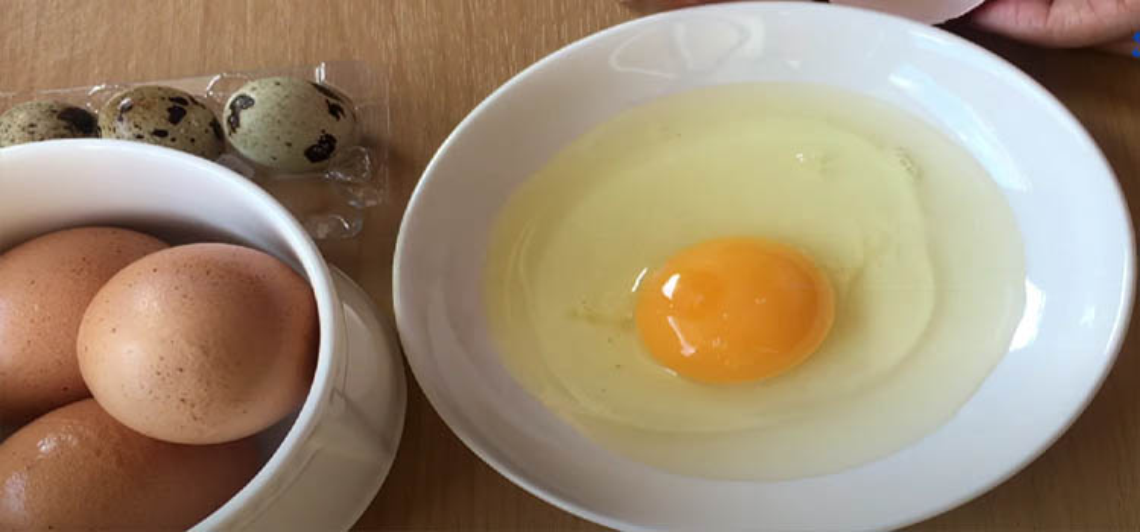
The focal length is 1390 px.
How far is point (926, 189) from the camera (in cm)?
33.0
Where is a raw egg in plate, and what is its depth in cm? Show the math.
Position in the image: (754, 280)
Edge pixels: (485, 294), (1023, 271)
Size in pixels = √((1023 − 485)² + (294 − 271)²) = 538 px
Physical size ≈ 12.6 cm
Distance from the camera = focal length × physical size / size in pixels = 1390 × 12.6 / 538 = 32.6 cm
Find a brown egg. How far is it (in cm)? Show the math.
Position in the image: (199, 344)
Edge pixels: (81, 359), (315, 329)
Size in pixels = √((315 − 81)² + (359 − 329)²) = 236 px
Physical size ≈ 4.5 cm
Distance from the camera = focal length × physical size / size in pixels = 1390 × 4.5 / 236 = 26.5 cm
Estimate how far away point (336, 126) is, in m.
0.326
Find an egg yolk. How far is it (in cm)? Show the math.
Position in the image: (734, 310)
Edge pixels: (636, 319), (833, 301)
Size in pixels = √((833 − 636)² + (319 − 301)²) = 198 px
Physical size ≈ 4.5 cm
Distance from the camera = focal length × physical size / size in pixels = 1390 × 4.5 / 198 = 31.6 cm
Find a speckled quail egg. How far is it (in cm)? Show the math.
Position in the image: (289, 123)
Edge pixels: (225, 117), (356, 129)
Size in pixels = √((356 − 225)² + (129 − 117)²) = 132 px
Physical size ≈ 3.0 cm
Distance from the camera = focal length × physical size / size in pixels = 1390 × 3.0 / 132 = 31.6 cm
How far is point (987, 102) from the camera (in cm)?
32.1
